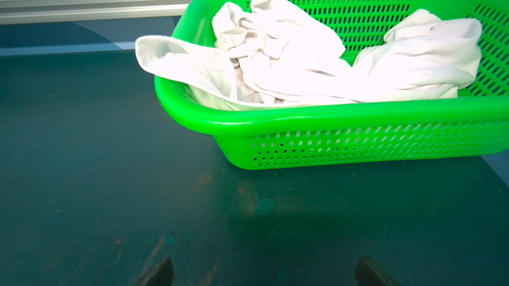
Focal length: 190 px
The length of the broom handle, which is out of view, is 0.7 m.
Query: What's the horizontal offset of the point at pixel (312,59) from the tool tip in this view?
Result: 7.3 centimeters right
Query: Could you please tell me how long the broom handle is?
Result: The broom handle is 0.7 m long.
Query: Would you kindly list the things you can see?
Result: A green plastic basket, white cloths and a dark surface.
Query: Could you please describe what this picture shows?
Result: The picture shows a bright green perforated basket holding crumpled white fabric on a dark, scuffed surface.
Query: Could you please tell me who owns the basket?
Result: I'm sorry, but the photo can't show who owns the basket.
